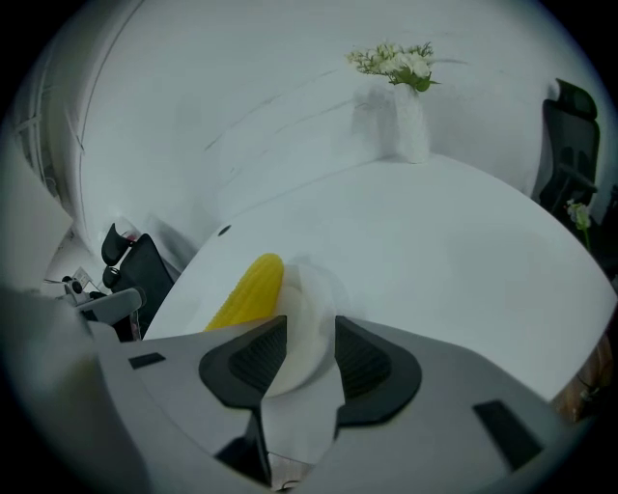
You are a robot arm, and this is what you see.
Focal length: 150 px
<question>How much distance separates the camera from the corn located at (248, 290), in m?</question>
<answer>0.145 meters.</answer>
<question>Where along the depth axis is the surface at (209, 134), counting from the camera, in m?</question>
<answer>0.420 meters.</answer>
<question>distance from camera to the surface at (337, 228), in m?</question>
<answer>0.250 meters.</answer>
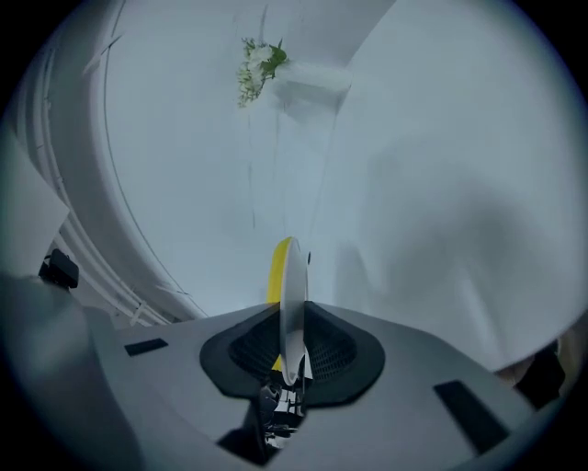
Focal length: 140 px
<question>How much distance separates the camera from the surface at (201, 297), in m?</question>
<answer>1.605 meters.</answer>
<question>Where along the depth axis is the surface at (240, 155), counting from the camera, in m?</question>
<answer>0.528 meters.</answer>
<question>distance from camera to the surface at (229, 142), in m?</question>
<answer>0.493 meters.</answer>
